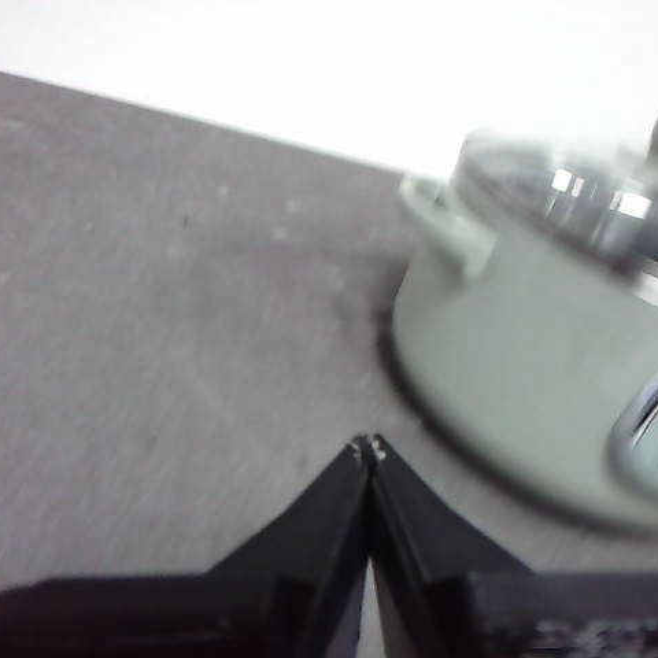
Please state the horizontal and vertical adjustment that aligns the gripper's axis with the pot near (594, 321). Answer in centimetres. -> Right 10 cm, down 2 cm
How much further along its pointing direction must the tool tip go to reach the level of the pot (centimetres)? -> 15 cm
